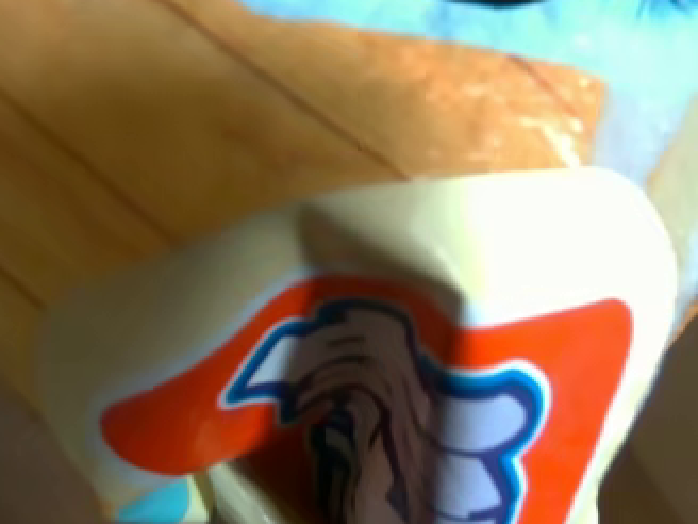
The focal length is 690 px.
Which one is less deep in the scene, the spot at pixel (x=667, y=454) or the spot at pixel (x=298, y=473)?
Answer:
spot at pixel (x=298, y=473)
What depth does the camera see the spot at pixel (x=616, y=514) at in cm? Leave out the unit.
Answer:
88.8
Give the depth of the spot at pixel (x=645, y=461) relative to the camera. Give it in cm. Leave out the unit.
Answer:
101.8
